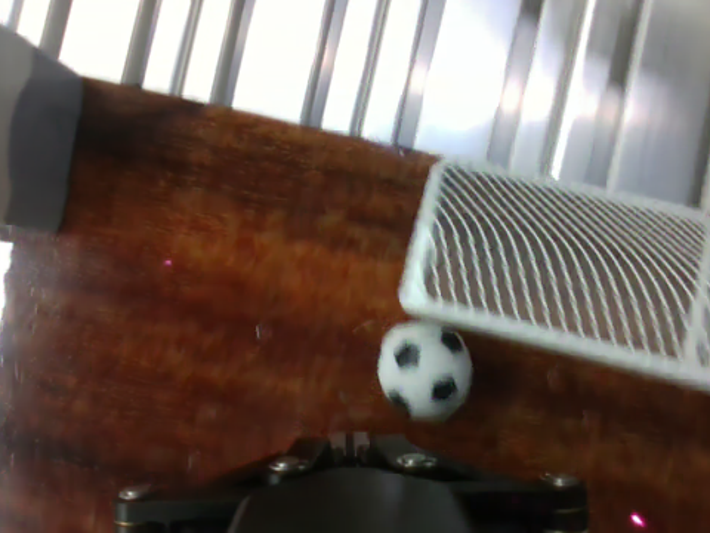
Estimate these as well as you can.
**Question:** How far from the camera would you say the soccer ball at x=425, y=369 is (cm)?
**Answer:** 24.1 cm

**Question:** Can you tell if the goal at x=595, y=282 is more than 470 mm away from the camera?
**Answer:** no

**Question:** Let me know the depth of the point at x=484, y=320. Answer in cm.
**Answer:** 20.7 cm

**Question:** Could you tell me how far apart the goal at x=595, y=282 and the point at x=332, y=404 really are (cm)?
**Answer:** 11.7 cm

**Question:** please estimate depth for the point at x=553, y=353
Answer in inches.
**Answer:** 10.6 in

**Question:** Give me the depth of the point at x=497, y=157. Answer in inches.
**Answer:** 10.9 in

